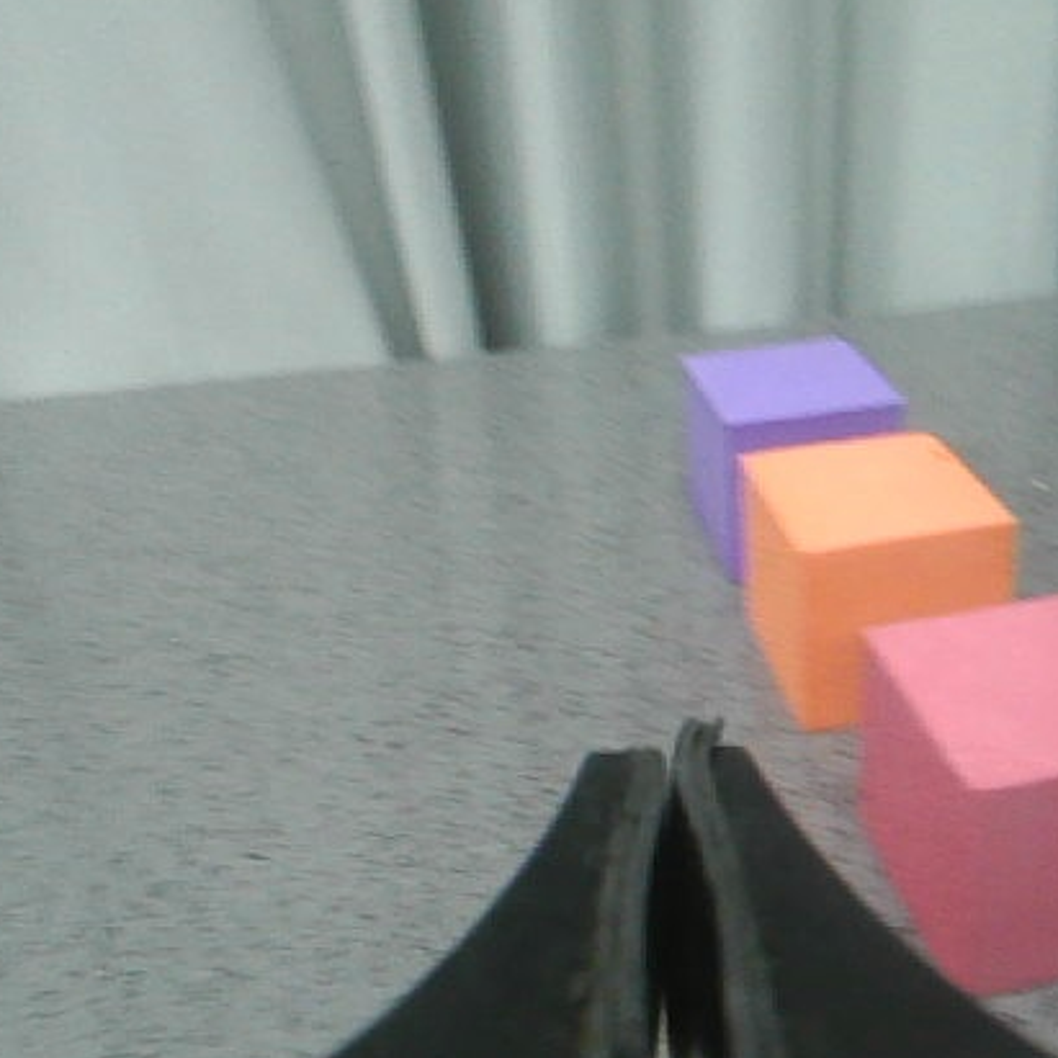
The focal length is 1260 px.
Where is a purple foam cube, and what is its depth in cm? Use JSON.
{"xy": [796, 392], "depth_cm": 42.0}
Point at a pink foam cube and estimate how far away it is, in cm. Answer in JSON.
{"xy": [1048, 778], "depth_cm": 24.8}
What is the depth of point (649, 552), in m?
0.451
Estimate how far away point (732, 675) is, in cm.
38.4
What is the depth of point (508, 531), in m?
0.469
